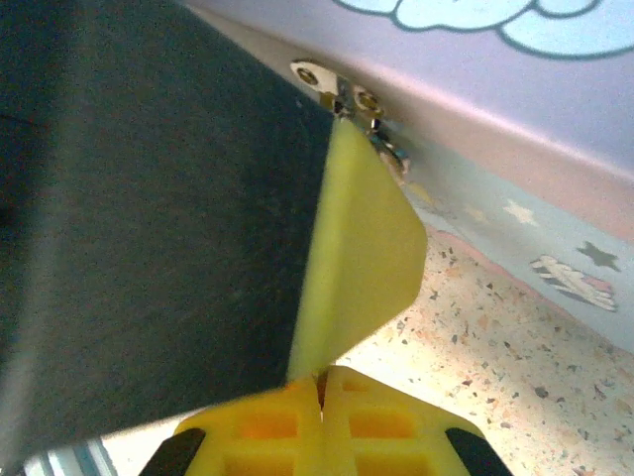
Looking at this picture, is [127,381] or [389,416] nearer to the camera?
[127,381]

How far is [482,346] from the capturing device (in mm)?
136

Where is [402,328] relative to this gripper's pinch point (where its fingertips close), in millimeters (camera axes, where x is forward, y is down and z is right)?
(59, -1, 32)

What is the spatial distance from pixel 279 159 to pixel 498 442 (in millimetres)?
130

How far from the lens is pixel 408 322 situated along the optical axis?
0.151 metres

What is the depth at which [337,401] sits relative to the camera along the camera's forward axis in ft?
0.239

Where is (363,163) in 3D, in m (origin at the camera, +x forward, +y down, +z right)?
(0.051, -0.010, 0.006)

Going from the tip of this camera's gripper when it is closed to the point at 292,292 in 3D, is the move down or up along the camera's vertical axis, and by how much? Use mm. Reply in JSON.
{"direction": "up", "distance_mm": 28}

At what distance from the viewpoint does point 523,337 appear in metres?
0.130

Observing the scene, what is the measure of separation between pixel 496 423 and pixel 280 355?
0.114 metres

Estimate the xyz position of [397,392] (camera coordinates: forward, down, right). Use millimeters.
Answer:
(76, 30, 16)

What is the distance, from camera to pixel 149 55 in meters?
0.041

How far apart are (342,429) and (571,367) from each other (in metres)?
0.096

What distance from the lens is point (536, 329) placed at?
0.128m

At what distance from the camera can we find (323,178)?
0.050 metres

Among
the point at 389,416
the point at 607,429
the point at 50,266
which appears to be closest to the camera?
the point at 50,266

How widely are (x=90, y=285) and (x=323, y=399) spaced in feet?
0.164

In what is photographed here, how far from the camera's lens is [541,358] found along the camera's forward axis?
0.414ft

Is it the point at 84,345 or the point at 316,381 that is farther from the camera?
the point at 316,381

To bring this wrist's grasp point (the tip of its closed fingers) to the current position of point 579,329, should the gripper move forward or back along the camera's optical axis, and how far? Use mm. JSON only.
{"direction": "forward", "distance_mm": 29}

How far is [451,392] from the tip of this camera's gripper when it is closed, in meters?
0.068

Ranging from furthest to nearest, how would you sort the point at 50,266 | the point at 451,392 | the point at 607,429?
the point at 451,392
the point at 607,429
the point at 50,266

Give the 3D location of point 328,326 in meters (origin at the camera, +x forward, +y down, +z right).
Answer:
(0.050, 0.011, 0.001)

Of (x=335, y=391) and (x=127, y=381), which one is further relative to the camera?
(x=335, y=391)

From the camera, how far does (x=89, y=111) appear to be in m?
0.038

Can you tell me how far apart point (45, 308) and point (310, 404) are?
0.156 ft
